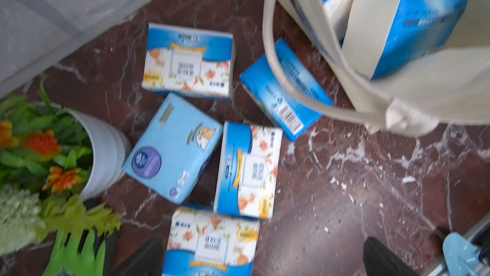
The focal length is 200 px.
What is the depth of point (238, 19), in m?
0.384
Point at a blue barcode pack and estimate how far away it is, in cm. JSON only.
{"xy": [287, 112], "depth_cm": 31.0}
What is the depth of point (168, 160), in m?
0.305
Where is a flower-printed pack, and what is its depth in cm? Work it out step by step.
Pixel: (246, 190)
Edges: (219, 167), (276, 173)
Span in the image = √((276 − 219)² + (173 − 167)²) = 57 px
Actual span ≈ 8.8 cm
Distance from the camera = focal length × actual span / span in the image = 200 × 8.8 / 57 = 30.9 cm
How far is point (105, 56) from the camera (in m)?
0.362
